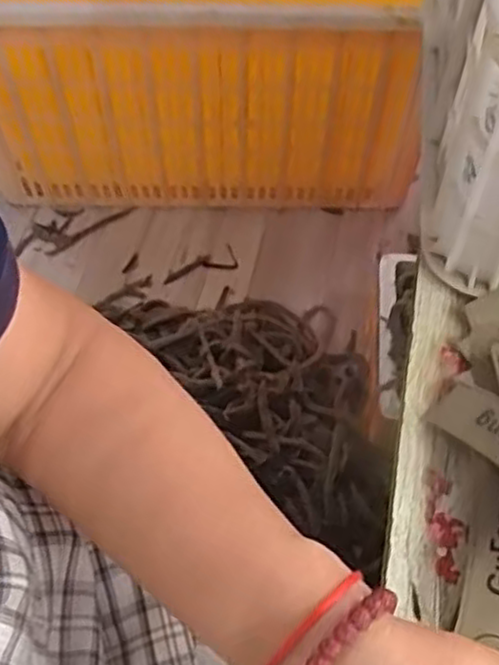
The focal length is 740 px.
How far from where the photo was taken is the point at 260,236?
4.397 ft

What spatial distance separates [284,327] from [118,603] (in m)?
0.759

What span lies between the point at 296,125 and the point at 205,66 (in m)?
0.195

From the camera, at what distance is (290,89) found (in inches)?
44.38

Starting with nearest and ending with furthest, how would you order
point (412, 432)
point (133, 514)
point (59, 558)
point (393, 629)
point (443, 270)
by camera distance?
point (393, 629) < point (133, 514) < point (59, 558) < point (412, 432) < point (443, 270)

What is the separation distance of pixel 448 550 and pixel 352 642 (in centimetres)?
18.7

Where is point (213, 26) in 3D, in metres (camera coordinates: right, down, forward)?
(-0.049, -0.417, 1.017)

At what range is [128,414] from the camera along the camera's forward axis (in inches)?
11.98

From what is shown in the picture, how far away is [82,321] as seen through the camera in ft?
1.133

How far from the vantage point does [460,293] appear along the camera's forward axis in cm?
51.3

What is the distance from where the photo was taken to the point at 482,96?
426 millimetres

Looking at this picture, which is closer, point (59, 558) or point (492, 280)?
point (59, 558)

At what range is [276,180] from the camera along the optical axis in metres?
1.345

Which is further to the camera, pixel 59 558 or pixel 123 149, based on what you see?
pixel 123 149

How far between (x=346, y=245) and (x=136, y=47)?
1.670 feet

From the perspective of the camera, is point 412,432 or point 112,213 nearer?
point 412,432

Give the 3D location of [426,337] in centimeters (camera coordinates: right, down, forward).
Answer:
(12.1, 0.4, 50.1)

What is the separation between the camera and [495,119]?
41.7cm

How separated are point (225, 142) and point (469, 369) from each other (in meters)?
0.857

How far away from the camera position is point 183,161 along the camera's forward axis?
1.243 m

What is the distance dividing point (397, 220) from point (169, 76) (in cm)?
49.9

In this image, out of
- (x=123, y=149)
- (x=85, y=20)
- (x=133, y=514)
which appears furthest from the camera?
(x=123, y=149)

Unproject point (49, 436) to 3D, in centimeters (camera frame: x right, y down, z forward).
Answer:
(-8.5, 4.4, 31.1)
